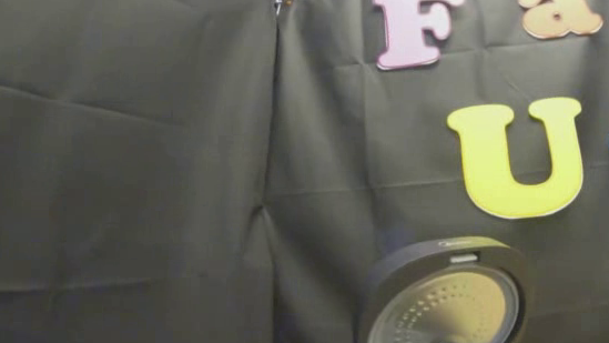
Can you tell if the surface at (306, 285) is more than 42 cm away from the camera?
yes
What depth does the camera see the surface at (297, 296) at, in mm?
I'd say 914 mm.
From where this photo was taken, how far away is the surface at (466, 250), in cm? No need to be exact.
It's 33 cm away.
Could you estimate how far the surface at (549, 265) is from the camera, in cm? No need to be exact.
It's about 65 cm away.
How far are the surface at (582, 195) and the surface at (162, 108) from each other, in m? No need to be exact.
Roughly 1.05 m.
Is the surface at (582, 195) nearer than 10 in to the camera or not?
no
